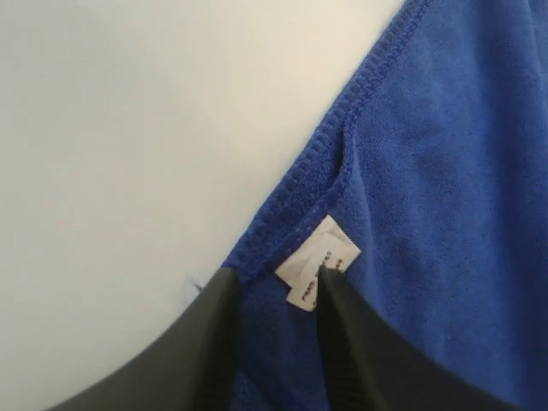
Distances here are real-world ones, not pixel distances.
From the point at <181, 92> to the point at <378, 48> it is 8 centimetres.
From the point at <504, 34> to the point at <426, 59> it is 5 centimetres.
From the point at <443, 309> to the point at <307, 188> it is 8 centimetres.
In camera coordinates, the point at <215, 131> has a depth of 13 centimetres.
